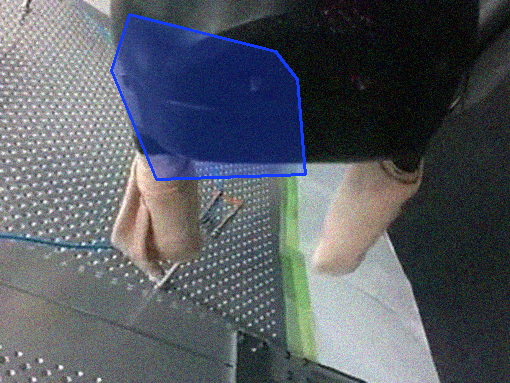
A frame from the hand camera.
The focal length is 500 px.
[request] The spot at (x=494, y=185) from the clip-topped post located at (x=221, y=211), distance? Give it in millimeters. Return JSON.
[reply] {"estimate_mm": 676}
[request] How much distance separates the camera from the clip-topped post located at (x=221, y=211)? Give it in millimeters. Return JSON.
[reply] {"estimate_mm": 547}
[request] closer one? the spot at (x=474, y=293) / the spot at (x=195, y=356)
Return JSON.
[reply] {"estimate": "spot at (x=195, y=356)"}
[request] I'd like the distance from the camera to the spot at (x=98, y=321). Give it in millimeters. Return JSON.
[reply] {"estimate_mm": 530}
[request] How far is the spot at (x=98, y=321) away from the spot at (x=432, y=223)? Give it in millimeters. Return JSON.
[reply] {"estimate_mm": 773}
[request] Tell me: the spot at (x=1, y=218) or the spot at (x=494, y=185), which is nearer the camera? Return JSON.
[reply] {"estimate": "spot at (x=1, y=218)"}
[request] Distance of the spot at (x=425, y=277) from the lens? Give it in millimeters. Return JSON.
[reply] {"estimate_mm": 1039}
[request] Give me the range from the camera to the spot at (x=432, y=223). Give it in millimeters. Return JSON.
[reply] {"estimate_mm": 1071}
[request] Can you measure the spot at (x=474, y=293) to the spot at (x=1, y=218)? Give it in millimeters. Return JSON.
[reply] {"estimate_mm": 820}
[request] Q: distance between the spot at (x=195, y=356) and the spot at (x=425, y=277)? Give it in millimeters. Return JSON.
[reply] {"estimate_mm": 630}
